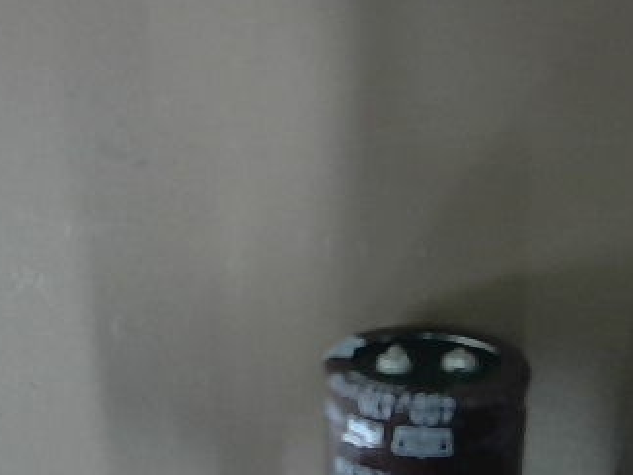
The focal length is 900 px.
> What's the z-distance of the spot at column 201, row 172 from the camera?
Roughly 146 mm.
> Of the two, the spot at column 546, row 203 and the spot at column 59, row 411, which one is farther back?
I think the spot at column 59, row 411.
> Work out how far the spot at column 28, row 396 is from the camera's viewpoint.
Estimated at 162 mm.
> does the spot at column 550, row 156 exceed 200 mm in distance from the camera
nope
